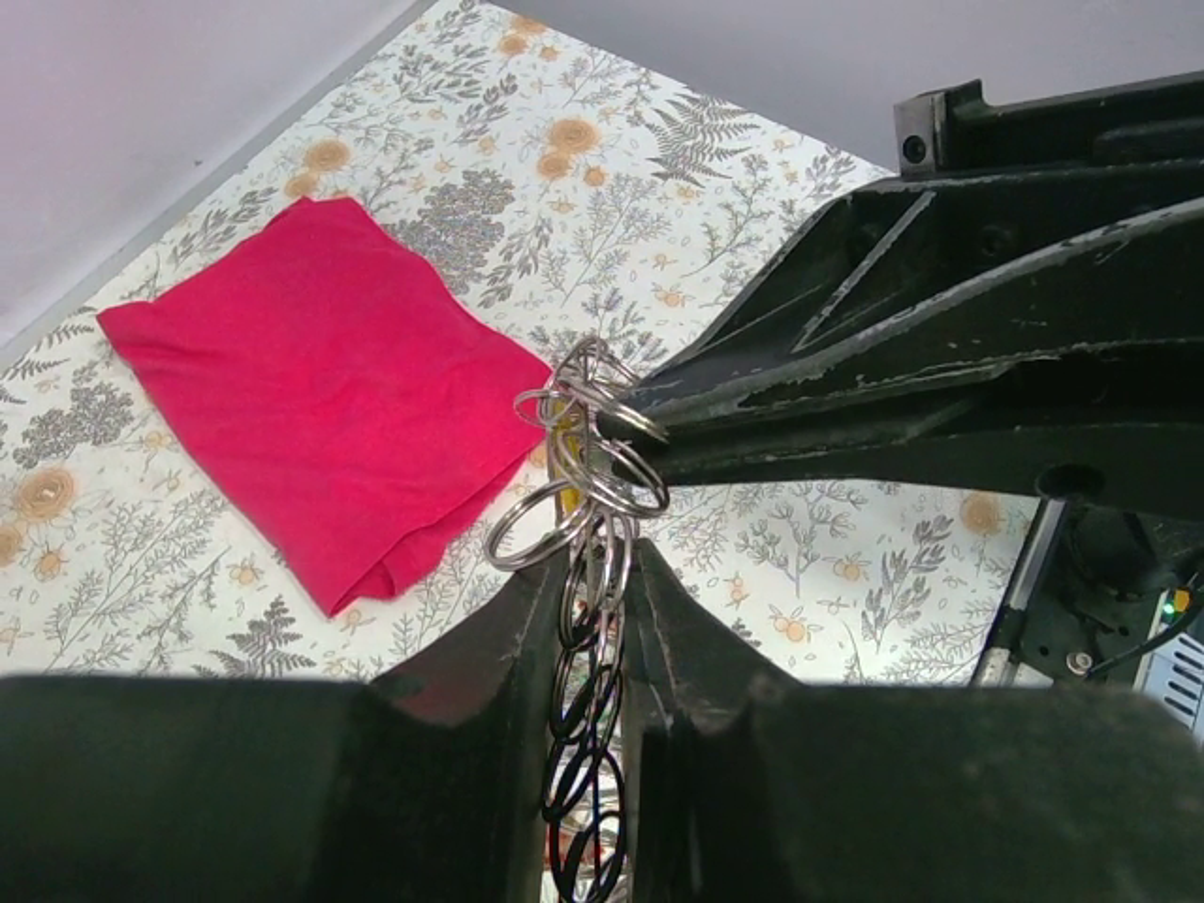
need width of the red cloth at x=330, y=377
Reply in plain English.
0.217m wide.
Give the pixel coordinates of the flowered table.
x=828, y=567
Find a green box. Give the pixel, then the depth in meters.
I can't tell, because I don't see any green box.
